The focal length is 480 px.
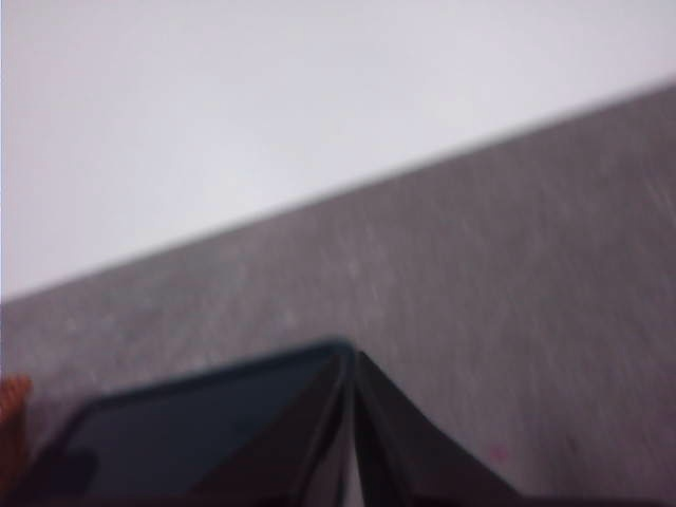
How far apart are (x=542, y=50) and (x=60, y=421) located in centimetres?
72.2

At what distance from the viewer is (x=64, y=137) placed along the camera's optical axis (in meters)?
0.749

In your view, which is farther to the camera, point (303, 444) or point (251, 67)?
point (251, 67)

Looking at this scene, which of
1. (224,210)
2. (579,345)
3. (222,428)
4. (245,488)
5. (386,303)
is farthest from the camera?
(224,210)

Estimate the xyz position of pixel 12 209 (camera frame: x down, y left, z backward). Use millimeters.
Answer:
(-72, 566, -810)

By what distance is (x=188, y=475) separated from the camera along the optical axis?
316 millimetres

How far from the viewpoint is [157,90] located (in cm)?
70.9

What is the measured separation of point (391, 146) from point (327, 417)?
2.205ft

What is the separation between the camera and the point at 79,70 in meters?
0.702

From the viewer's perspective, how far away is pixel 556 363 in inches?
11.85

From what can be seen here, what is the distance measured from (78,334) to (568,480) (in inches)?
23.87

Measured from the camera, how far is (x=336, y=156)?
739mm

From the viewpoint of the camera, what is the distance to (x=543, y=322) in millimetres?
338

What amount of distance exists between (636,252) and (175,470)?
1.219 feet

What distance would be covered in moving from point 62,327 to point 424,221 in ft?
1.701

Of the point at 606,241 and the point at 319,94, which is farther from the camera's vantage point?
the point at 319,94

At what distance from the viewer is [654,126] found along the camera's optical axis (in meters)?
0.562

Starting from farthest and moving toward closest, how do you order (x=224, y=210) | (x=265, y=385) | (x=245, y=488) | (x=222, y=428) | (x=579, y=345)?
(x=224, y=210) > (x=265, y=385) > (x=222, y=428) > (x=579, y=345) > (x=245, y=488)

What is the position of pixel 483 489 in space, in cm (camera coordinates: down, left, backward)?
(3.3, -1.9, -6.6)

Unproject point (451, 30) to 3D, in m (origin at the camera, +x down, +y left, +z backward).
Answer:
(-0.302, -0.142, -0.653)

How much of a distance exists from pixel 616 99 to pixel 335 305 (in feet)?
1.727

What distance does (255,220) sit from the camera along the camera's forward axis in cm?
79.4

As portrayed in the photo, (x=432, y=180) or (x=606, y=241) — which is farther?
(x=432, y=180)
